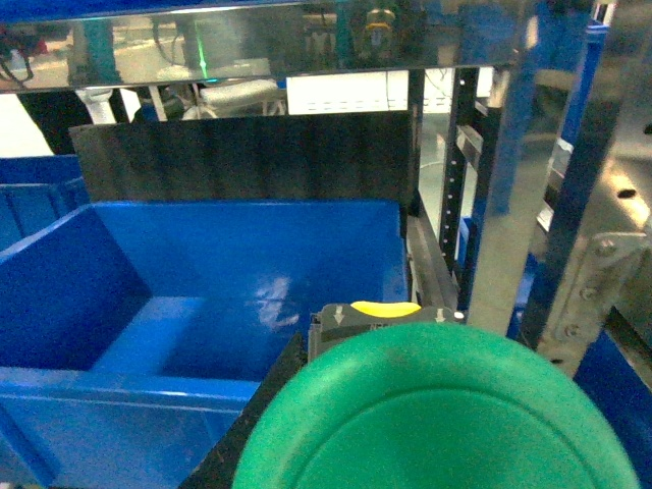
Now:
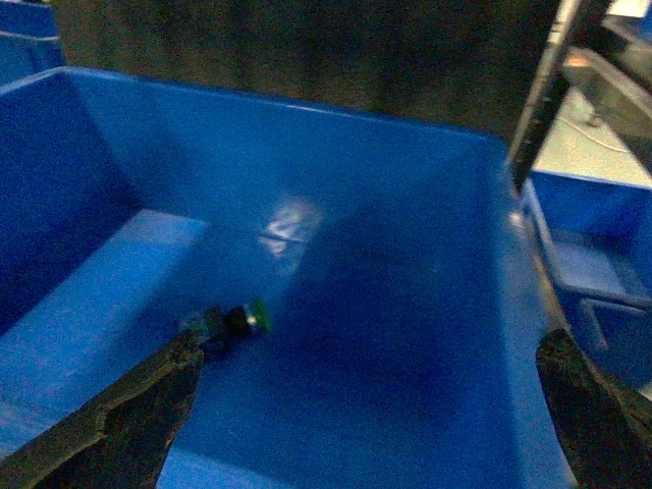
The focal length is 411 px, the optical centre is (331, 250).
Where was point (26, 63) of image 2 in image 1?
[47, 204]
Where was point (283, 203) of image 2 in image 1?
[260, 273]
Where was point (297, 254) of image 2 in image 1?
[276, 307]
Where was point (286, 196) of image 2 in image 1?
[261, 267]
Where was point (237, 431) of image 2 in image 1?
hidden
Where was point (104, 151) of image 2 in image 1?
[122, 258]
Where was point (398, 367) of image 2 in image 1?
hidden
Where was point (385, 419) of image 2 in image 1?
hidden
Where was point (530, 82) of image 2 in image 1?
[404, 164]
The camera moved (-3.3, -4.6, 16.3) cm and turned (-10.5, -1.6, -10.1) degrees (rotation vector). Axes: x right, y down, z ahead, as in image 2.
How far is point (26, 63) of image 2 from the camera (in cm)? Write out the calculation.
Same point in image 1: (47, 204)
Lens distortion: small
Without the rotation = (47, 204) rotated by (10.5, 1.6, 10.1) degrees = (70, 77)
Disparity in x = 70 − 26 = 44 px
Pixels from centre = 70 − 331 = -261 px
Depth = (focal length × move right − pixels from centre × move ahead) / disparity = (411 × (-3.3) − (-261) × 16.3) / 44 = (-1356.3 − (-4254.3)) / 44 = 2898 / 44 = 65.9 cm
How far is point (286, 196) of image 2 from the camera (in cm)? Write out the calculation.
Same point in image 1: (261, 267)
Lens distortion: small
Without the rotation = (261, 267) rotated by (10.5, 1.6, 10.1) degrees = (277, 180)
Disparity in y = 180 − 196 = -16 px
Pixels from centre = 180 − 250 = -70 px
Depth = (focal length × move down − pixels from centre × move ahead) / disparity = (411 × (-4.6) − (-70) × 16.3) / (-16) = (-1890.6 − (-1141)) / (-16) = -749.6 / (-16) = 46.9 cm
